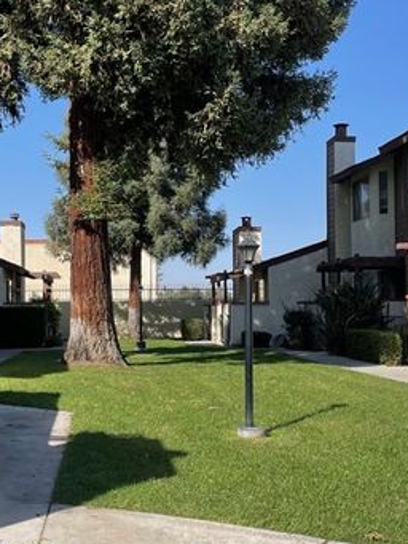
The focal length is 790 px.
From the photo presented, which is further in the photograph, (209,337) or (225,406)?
(209,337)

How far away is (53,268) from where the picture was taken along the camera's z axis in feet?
170

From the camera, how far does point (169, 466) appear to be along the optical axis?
738cm

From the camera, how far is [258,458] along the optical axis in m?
7.77

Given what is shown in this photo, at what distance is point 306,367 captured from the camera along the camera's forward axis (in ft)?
57.3

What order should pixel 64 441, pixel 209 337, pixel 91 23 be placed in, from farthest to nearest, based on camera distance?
pixel 209 337 > pixel 91 23 > pixel 64 441

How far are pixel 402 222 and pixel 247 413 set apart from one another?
48.3 feet

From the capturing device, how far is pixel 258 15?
14.6m

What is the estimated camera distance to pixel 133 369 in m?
16.8

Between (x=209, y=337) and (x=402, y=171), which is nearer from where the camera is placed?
(x=402, y=171)

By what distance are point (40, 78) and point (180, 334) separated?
24.5m

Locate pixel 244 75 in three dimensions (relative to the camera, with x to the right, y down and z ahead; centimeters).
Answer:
(77, -373, 1518)

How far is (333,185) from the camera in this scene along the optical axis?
27858 millimetres

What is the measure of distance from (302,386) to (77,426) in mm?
5156

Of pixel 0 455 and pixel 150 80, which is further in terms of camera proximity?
pixel 150 80

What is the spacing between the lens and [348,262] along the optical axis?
23.0 m

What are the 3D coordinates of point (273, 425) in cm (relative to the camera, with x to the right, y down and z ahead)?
(84, 186, 963)

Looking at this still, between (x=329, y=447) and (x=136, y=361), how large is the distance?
12.2 meters

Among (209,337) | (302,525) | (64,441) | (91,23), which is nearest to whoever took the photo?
(302,525)

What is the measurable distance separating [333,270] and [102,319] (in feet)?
32.5

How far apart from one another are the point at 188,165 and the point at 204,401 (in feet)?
21.1

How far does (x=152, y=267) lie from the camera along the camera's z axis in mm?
45431

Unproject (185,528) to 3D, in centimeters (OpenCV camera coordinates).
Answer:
(-13, 179, 550)
